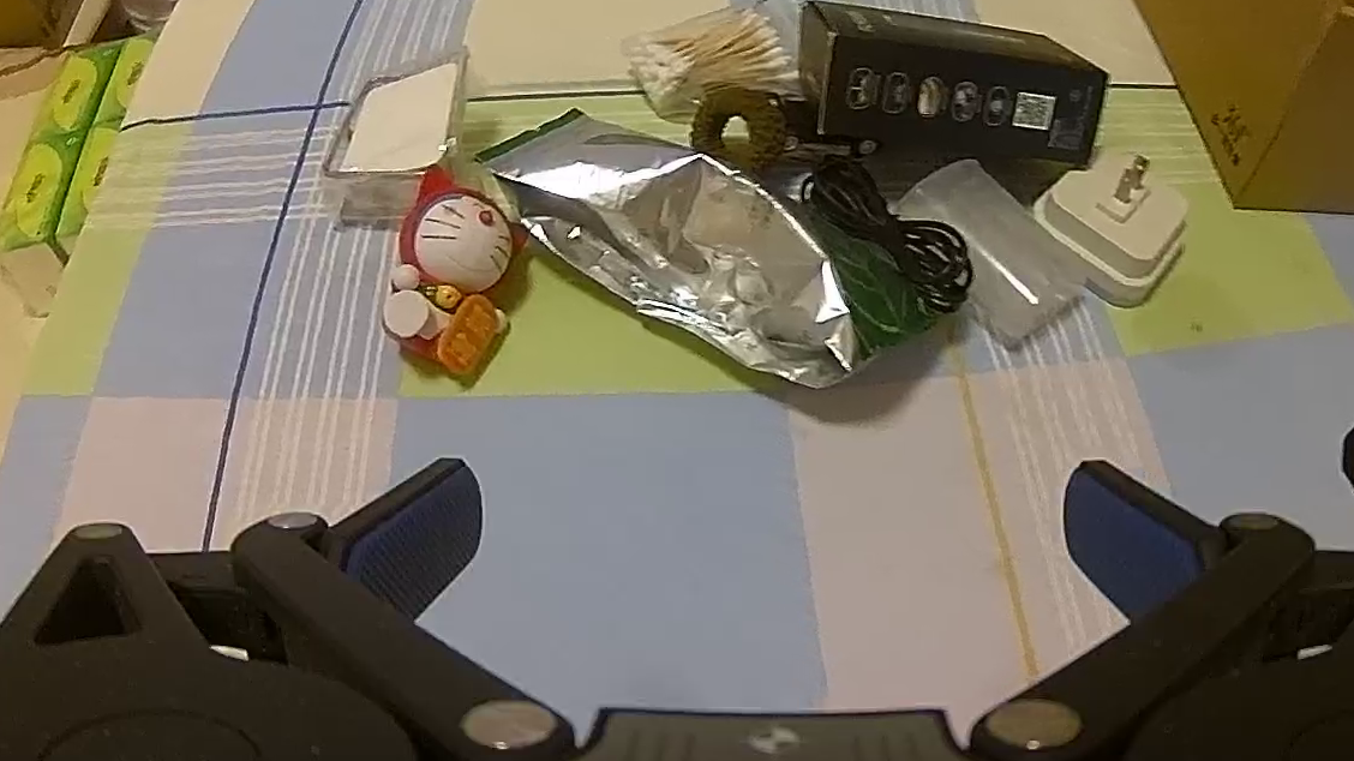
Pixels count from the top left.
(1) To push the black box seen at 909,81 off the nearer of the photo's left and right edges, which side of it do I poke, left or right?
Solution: left
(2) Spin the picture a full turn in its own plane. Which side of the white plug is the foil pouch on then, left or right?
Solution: left
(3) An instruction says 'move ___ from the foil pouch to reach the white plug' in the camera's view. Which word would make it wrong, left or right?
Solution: left
